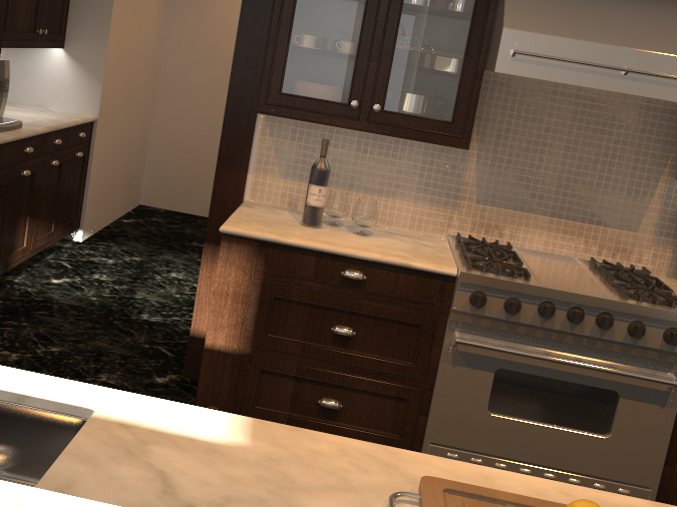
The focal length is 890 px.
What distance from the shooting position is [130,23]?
6.33 m

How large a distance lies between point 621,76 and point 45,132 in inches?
130

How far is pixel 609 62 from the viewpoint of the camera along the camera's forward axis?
10.8 feet

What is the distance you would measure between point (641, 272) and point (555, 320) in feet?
2.23

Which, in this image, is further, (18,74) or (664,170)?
(18,74)

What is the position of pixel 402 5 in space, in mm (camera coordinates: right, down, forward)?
(263, -1010, 3555)

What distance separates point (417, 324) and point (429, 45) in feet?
3.70

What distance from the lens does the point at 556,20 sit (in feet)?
10.9

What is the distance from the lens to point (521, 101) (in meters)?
3.91

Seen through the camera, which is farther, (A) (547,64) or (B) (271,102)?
(B) (271,102)

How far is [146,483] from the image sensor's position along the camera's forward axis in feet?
4.98

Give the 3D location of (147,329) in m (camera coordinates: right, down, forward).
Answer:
(-1.03, 0.41, 4.81)

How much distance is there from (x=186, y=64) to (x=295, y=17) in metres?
4.06

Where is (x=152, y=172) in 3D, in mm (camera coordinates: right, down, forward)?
(-1628, -705, 7660)

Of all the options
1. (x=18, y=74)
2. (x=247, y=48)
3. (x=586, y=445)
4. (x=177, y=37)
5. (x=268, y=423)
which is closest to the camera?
(x=268, y=423)

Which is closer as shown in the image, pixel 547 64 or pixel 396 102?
pixel 547 64

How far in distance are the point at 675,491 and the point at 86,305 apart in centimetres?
310

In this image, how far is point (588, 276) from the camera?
12.4ft

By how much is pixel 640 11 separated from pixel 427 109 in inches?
34.9

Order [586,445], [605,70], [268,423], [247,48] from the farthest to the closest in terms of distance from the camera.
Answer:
[247,48]
[586,445]
[605,70]
[268,423]

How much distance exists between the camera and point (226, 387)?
3.63m

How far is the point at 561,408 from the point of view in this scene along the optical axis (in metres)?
3.58

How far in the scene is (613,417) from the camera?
3579mm
